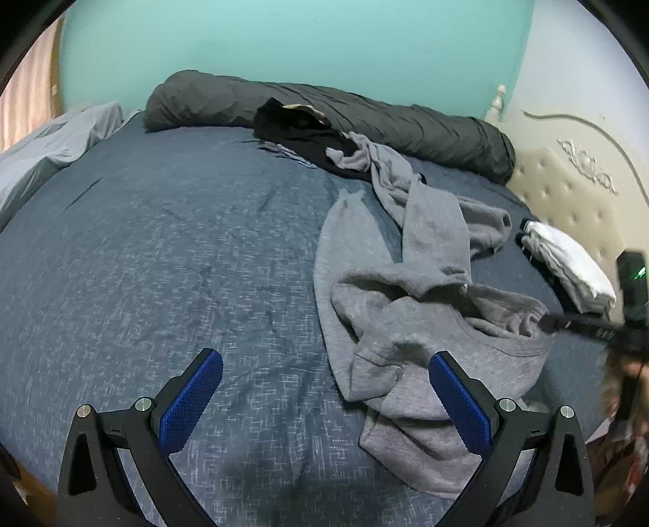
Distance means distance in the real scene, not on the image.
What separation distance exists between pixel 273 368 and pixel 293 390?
35 mm

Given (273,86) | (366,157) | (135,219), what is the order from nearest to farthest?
(135,219) < (366,157) < (273,86)

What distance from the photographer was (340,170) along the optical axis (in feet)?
2.193

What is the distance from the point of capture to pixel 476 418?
2.46 inches

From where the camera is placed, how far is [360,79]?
92.8cm

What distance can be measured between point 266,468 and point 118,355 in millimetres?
220

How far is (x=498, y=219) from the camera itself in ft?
1.660

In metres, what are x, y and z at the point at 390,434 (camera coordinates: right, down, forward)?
(0.068, 0.168, 0.219)

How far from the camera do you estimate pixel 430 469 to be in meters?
0.182

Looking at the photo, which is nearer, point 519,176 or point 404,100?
point 519,176

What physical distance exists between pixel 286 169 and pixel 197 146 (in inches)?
13.07

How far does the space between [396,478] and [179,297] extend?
35.5 cm

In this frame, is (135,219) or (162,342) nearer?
(162,342)

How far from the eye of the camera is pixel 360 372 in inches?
9.22

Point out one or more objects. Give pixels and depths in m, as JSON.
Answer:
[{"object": "blue bed", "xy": [162, 243], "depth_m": 0.356}]

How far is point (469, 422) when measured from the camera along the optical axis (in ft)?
0.219

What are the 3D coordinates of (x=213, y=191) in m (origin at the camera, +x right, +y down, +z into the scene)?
(-0.245, -0.186, 0.489)

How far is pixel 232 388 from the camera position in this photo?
242 millimetres
